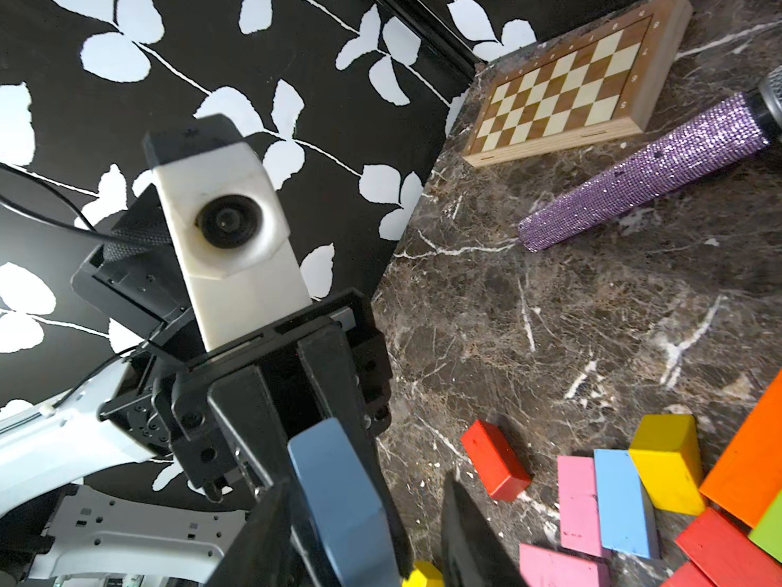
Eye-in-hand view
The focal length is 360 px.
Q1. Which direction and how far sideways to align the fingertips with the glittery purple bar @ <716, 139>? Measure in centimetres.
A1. Around 25.1 centimetres to the right.

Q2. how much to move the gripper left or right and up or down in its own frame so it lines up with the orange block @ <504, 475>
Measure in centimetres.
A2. It's 12.3 centimetres to the right and 18.2 centimetres down.

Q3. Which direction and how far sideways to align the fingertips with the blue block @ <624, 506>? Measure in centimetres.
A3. Around 17.8 centimetres to the right.

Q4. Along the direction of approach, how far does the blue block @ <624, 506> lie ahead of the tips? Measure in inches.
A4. 3.7 inches forward.

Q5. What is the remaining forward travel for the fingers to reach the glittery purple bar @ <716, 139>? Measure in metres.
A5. About 0.211 metres along the axis.

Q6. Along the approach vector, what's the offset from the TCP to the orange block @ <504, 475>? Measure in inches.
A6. 5.8 inches or so.

